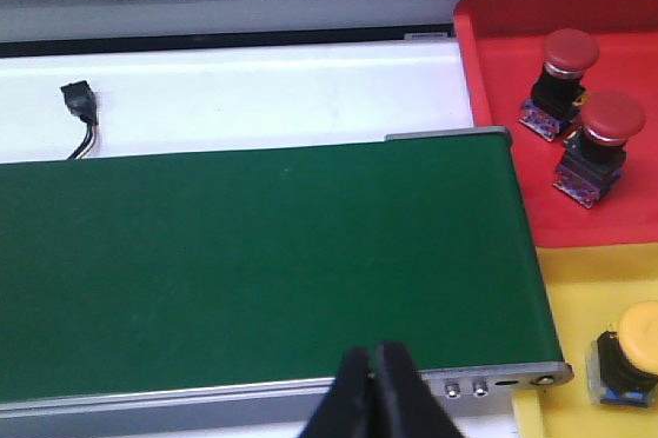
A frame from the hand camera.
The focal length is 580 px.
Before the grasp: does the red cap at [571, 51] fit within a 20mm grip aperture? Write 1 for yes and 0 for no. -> 0
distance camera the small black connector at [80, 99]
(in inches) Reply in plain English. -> The small black connector at [80, 99] lies at roughly 18.2in from the camera.
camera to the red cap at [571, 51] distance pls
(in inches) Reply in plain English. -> The distance from the camera to the red cap at [571, 51] is 15.3in.
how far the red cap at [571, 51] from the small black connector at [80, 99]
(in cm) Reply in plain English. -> In the real scene, the red cap at [571, 51] and the small black connector at [80, 99] are separated by 37.0cm, point to point.
